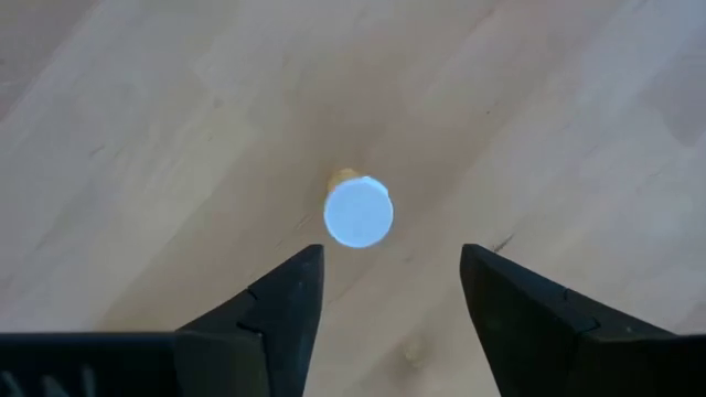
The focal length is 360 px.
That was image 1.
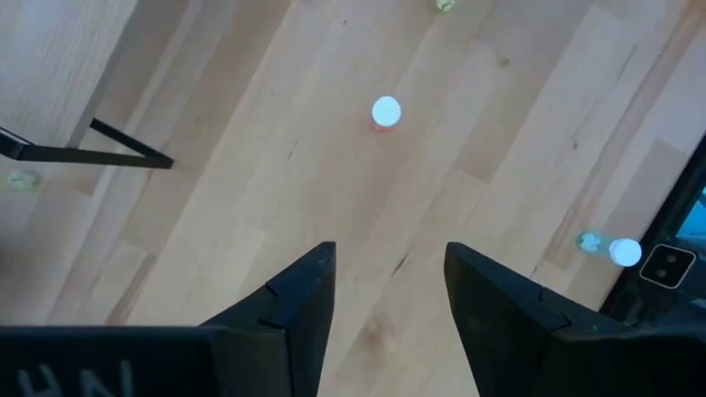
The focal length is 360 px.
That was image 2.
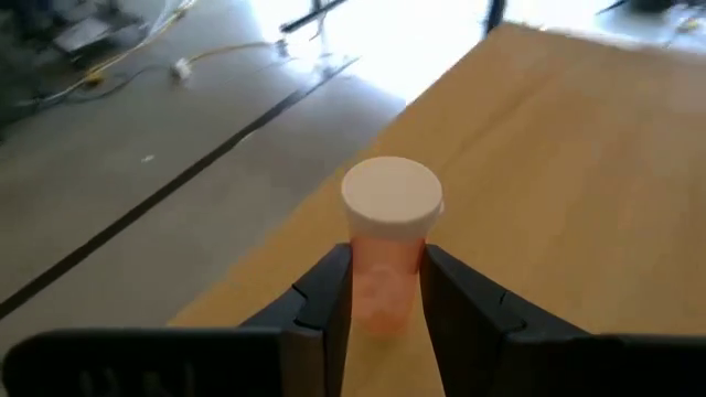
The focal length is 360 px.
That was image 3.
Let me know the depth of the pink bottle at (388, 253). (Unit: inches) 4.0 inches
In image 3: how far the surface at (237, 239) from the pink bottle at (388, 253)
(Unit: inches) 53.4 inches
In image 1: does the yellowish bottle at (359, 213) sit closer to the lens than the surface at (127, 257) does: yes
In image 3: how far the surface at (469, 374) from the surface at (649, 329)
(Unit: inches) 4.8 inches
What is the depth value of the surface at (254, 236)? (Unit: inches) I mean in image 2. 15.7 inches
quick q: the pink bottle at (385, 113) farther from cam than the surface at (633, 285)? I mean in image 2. no
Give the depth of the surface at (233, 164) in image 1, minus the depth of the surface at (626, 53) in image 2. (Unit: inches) -8.1 inches
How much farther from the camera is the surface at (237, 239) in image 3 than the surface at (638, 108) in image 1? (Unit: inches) 45.6 inches
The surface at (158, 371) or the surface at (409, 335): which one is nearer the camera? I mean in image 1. the surface at (158, 371)
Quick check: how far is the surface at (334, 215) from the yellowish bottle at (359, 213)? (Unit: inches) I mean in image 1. 0.4 inches
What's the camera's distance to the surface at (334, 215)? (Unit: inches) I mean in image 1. 5.6 inches
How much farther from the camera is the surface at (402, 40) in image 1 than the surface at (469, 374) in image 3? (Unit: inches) 4.6 inches
